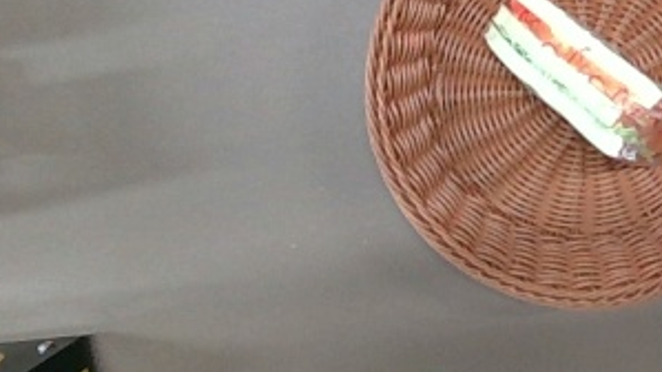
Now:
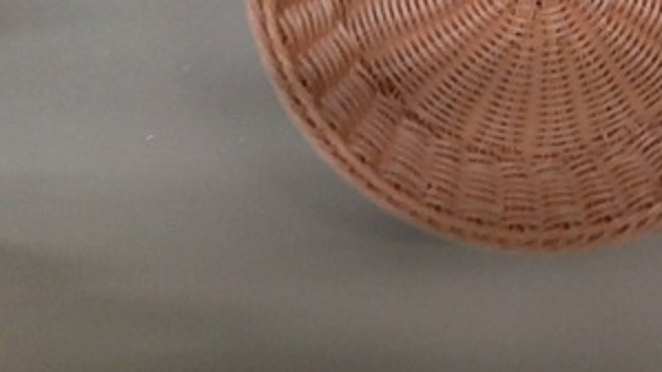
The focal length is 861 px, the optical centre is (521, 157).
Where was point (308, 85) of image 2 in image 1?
[417, 190]
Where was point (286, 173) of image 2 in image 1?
[400, 266]
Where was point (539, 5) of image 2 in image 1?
hidden
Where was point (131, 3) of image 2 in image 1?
[279, 143]
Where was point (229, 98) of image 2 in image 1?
[353, 210]
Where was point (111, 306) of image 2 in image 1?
out of view
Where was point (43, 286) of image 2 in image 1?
out of view
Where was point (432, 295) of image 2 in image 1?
[522, 359]
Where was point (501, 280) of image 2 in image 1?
[577, 341]
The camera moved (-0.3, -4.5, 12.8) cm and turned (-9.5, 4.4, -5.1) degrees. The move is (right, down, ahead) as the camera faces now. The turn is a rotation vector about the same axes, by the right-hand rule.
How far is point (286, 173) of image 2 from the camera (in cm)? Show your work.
Same point in image 1: (400, 266)
Lens distortion: small
Corrected for the turn = (400, 266) rotated by (9.5, -4.4, 5.1) degrees = (330, 109)
Parallax in y = 109 − 173 = -64 px
Pixels from centre = 109 − 157 = -48 px
Depth = (focal length × move down − pixels from centre × move ahead) ÷ parallax = (861 × (-4.5) − (-48) × 12.8) ÷ (-64) = (-3874.5 − (-614.4)) ÷ (-64) = -3260.1 ÷ (-64) = 50.9 cm
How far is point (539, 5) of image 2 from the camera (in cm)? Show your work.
Same point in image 1: hidden, so can't triangulate
Estimated depth ≈ 46.8 cm
